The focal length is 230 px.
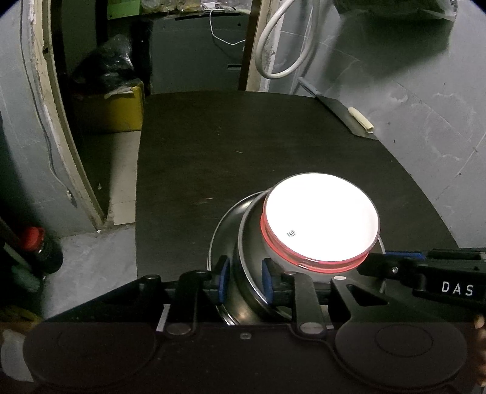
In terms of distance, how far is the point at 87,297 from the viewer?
0.79 m

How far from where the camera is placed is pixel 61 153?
0.64m

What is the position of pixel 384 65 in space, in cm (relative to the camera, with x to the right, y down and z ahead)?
(31.8, -32.7, 36.8)

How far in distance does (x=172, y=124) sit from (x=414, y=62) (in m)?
0.50

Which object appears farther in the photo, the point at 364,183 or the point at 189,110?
the point at 189,110

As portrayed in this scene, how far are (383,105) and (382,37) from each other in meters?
0.18

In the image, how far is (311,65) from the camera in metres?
0.62

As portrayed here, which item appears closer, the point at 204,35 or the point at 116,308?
the point at 116,308

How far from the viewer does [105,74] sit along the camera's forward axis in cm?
111.9

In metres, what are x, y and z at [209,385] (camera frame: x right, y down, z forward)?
(-0.008, 0.038, 0.037)

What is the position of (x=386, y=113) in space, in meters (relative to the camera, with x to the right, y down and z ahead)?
(0.321, -0.216, 0.411)

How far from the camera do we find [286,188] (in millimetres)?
163

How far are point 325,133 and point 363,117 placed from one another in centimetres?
15.8

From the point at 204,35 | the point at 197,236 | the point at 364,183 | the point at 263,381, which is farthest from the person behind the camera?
the point at 204,35

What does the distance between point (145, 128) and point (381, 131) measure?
0.50 m

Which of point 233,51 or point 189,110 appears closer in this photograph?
point 189,110

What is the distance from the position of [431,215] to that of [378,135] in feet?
0.76

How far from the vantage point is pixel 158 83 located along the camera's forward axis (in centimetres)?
93.3

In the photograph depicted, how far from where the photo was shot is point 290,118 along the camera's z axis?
42.4 centimetres

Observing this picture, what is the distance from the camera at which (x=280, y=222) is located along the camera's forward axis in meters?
0.14

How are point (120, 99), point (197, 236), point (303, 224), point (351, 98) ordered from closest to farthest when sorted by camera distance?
point (303, 224)
point (197, 236)
point (351, 98)
point (120, 99)

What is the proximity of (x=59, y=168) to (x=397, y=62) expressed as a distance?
114.1 centimetres

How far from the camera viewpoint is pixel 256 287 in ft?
0.46
